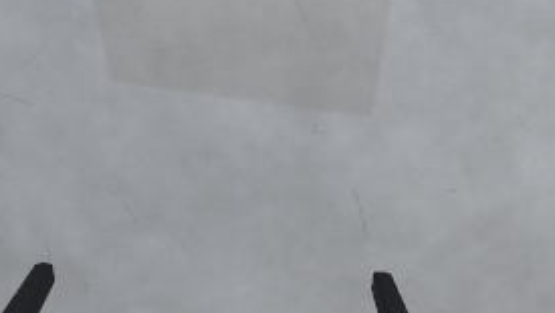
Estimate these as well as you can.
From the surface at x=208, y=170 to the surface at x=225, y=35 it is 2.4 inches.
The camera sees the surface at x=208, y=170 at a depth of 10.0 inches.
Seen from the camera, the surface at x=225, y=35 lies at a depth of 9.2 inches.
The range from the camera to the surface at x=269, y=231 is 10.3 inches.
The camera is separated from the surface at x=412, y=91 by 9.4 inches.
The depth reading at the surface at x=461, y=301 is 10.7 inches.
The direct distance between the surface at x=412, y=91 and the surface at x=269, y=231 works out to 3.5 inches.
